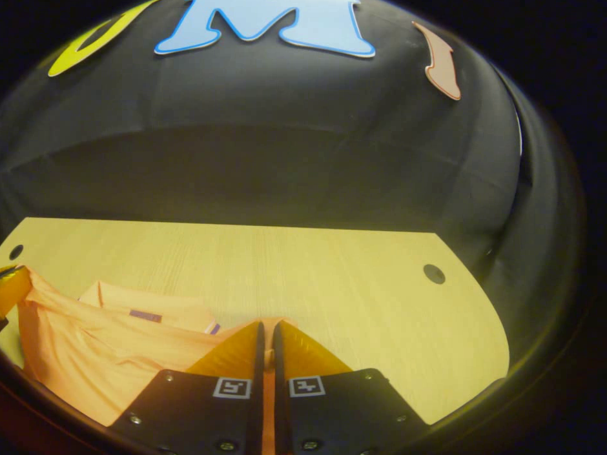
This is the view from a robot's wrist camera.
- I'd like to know the distance between the surface at 310,119 and the purple tag located at 146,315. I need it in cm. Number only.
= 35.7
- The desk located at 344,288 is how far from the surface at 418,343 (cm)? Number only.
= 13.6
- Is it the desk located at 344,288 or the purple tag located at 146,315 that's farther from the camera?
= desk
